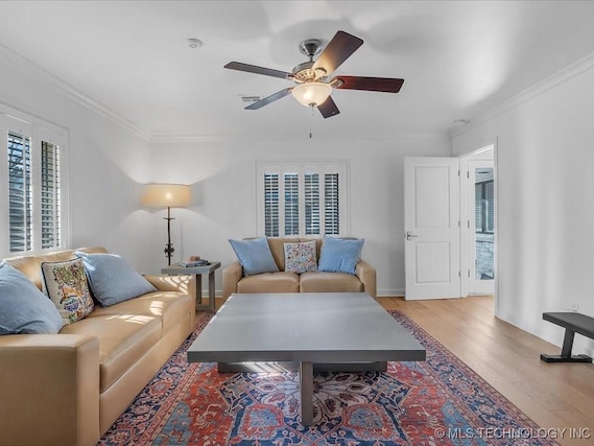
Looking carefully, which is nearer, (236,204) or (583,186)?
(583,186)

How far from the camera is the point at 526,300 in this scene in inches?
140

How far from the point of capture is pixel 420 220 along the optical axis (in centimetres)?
485

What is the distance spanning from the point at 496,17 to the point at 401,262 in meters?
3.53

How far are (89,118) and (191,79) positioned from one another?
1.36 m

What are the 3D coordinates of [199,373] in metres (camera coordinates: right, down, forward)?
(-0.74, 1.14, 2.61)

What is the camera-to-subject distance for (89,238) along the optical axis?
350 cm

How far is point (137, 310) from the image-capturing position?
8.50ft

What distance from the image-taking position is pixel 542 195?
3.32m

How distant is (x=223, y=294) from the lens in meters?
3.97

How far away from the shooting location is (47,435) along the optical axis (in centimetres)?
159

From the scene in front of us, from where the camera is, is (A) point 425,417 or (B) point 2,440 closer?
(B) point 2,440

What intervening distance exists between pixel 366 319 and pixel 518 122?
9.05ft

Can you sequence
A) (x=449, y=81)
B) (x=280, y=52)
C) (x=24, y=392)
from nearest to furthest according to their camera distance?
1. (x=24, y=392)
2. (x=280, y=52)
3. (x=449, y=81)

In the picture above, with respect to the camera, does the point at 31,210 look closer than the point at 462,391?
No

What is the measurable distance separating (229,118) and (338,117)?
134cm

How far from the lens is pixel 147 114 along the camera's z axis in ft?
13.1

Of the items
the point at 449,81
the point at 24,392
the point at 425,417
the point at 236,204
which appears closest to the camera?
the point at 24,392

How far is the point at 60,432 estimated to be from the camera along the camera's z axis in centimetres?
158

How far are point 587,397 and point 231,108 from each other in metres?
3.85

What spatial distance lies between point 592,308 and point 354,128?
3.19m

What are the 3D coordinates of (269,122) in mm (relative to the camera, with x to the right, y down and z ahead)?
(-349, -1279, 4401)

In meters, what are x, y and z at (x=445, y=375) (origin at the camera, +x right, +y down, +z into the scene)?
(1.09, 1.12, 2.55)
